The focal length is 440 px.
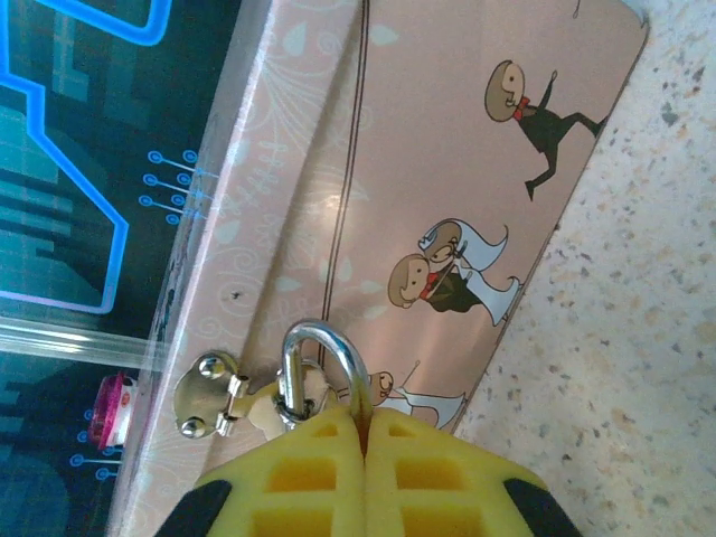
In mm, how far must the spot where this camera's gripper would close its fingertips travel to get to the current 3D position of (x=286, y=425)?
19

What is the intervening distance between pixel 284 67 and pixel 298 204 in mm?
27

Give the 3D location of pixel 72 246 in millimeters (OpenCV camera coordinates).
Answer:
(-420, -38, 633)

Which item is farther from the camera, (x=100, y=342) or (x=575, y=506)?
(x=100, y=342)

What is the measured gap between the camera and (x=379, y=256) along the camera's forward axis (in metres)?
0.105

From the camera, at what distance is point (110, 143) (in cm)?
52.9

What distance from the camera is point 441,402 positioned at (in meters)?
0.127

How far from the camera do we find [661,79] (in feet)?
0.329

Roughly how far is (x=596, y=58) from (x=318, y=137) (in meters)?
0.071

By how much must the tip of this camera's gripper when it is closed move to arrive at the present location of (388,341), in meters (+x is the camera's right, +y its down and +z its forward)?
(0.006, -0.017, 0.021)

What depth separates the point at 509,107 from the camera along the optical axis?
0.334 feet

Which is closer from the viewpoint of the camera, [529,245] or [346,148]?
[346,148]

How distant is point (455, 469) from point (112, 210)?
64.6 cm

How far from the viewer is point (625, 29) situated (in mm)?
104

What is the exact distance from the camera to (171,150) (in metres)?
0.544

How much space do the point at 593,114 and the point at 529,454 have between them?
0.087m

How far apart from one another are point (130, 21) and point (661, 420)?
1.772 feet

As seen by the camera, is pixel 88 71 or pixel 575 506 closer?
pixel 575 506

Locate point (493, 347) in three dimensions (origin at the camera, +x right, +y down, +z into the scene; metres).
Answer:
(0.039, 0.022, 0.127)

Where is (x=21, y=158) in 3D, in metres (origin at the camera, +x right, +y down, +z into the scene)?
(-0.412, -0.140, 0.528)

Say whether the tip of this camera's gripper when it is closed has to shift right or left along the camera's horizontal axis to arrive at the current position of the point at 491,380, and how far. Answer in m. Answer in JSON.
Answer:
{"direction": "right", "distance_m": 0.036}

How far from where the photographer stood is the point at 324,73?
86 millimetres

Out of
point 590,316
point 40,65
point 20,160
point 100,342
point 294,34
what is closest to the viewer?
point 294,34

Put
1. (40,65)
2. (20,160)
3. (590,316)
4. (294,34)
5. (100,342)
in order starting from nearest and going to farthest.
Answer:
(294,34)
(590,316)
(40,65)
(20,160)
(100,342)

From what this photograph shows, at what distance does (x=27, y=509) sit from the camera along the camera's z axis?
1.963 feet

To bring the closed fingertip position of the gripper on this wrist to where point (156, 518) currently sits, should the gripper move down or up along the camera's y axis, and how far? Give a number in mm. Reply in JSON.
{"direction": "down", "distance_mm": 28}

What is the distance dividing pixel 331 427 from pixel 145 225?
62.5 centimetres
